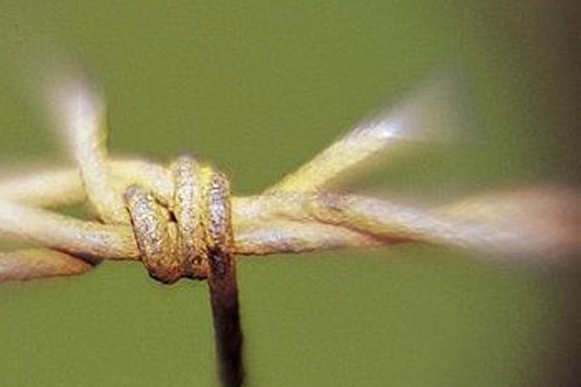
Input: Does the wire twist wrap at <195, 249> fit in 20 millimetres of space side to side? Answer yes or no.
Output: Yes.
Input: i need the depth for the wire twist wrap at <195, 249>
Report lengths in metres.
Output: It's 0.116 metres away.
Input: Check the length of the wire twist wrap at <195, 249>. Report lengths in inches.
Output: Around 0.8 inches long.
